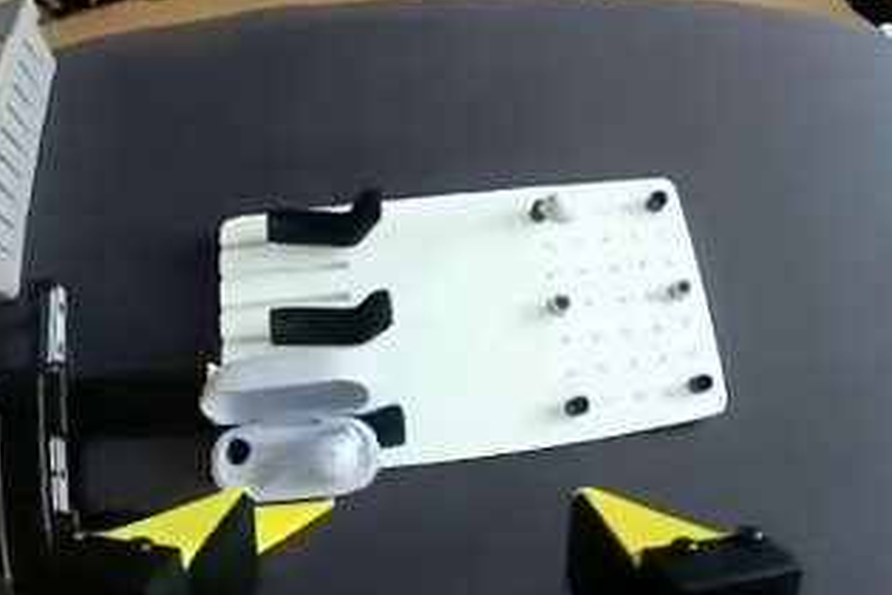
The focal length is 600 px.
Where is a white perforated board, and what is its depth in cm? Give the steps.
Position in the image: (482, 364)
Endpoints: (455, 197), (482, 453)
Size in pixels = √((482 - 455)² + (453 - 197)²) = 257 px
Physical size ≈ 15.4 cm
Depth = focal length · physical size / size in pixels = 600 · 15.4 / 257 = 36.0 cm
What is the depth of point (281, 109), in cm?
39.4
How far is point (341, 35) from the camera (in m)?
0.42
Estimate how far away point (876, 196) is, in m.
0.39
